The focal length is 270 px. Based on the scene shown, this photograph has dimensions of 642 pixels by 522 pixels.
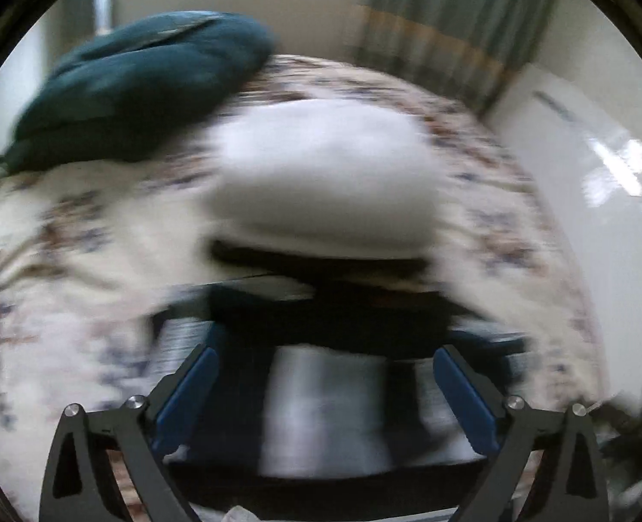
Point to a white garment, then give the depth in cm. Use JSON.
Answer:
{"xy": [322, 175], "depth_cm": 25.3}

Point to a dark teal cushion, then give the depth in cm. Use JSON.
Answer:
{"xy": [141, 85], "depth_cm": 30.4}

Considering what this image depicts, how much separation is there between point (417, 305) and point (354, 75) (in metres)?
1.02

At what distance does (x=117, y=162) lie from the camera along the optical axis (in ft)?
1.29

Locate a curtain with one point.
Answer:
(459, 33)

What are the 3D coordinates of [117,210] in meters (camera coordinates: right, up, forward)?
(-0.344, 0.088, 0.340)

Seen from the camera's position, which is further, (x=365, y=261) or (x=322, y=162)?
(x=365, y=261)

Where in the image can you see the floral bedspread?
(64, 252)

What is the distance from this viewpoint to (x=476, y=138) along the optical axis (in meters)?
0.83

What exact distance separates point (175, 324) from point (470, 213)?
0.58 m

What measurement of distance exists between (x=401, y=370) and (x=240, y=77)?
0.77 metres

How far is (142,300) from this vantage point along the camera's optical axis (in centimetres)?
27.8

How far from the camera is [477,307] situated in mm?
372

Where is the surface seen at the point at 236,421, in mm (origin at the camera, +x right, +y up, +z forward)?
(-86, -161, 218)

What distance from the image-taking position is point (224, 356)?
10.18 inches

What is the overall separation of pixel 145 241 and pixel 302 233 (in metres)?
0.24

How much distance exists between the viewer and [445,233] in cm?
45.1

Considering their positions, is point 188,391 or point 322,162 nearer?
point 188,391

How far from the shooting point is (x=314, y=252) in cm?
30.8

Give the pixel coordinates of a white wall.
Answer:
[579, 158]

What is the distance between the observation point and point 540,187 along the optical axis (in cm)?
68.3

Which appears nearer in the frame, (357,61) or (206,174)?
(206,174)
